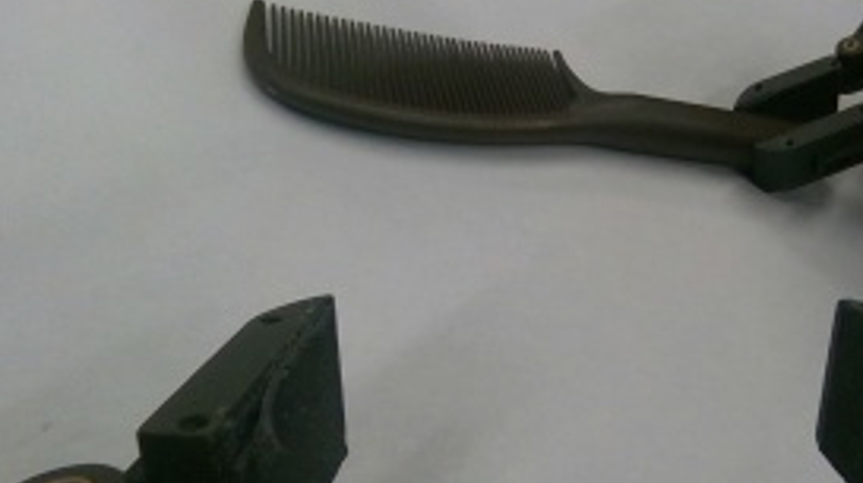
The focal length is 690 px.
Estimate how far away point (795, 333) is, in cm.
22.6
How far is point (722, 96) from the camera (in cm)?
28.5
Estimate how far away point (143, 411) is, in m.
0.139
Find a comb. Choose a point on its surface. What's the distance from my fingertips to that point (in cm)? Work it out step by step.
Where the fingertips would meet: pixel (573, 343), depth ≈ 11.2 cm
Comb: pixel (384, 80), depth ≈ 20.9 cm
Ahead = object depth - fingertip depth = 20.9 - 11.2 = 9.7 cm
Right of the fingertips ≈ -4.9 cm
Down from the fingertips ≈ -7.9 cm
Total distance = √(ahead² + right² + down²) = √(9.7² + (-4.9)² + (-7.9)²) = 13.4 cm
